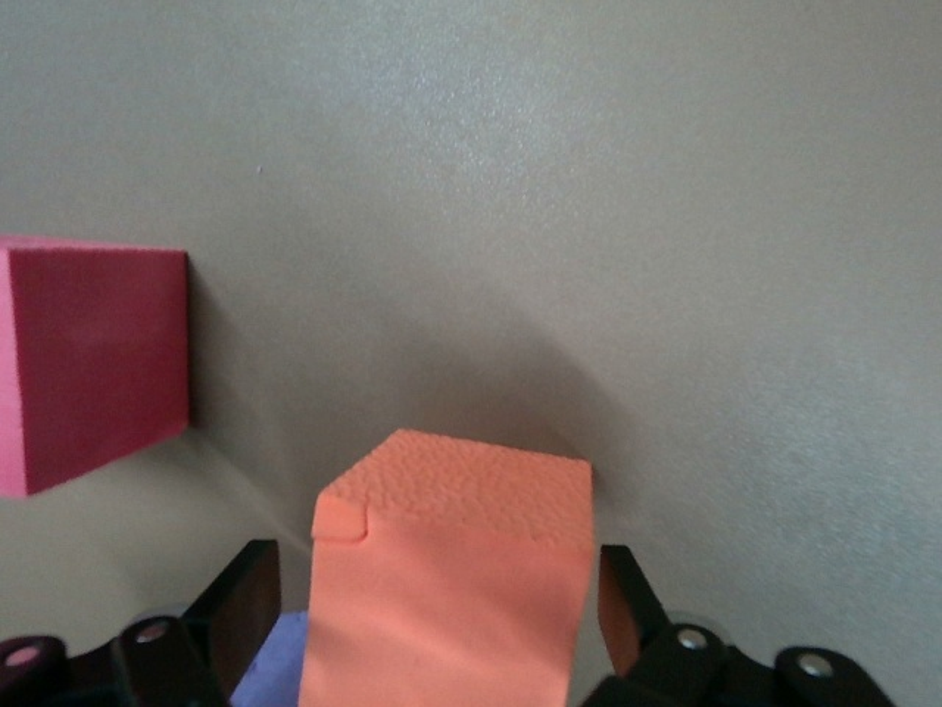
Q1. Work out how the tool tip must move in its own frame to touch the crimson block seen at (90, 361). (in millimetres)
A1. 90 millimeters left, 63 millimeters up, 11 millimeters back.

Q2. Is the gap between the fingertips and the orange block seen at (449, 589) smaller than 80 millimeters? Write 1 for yes and 0 for no.
A2. 1

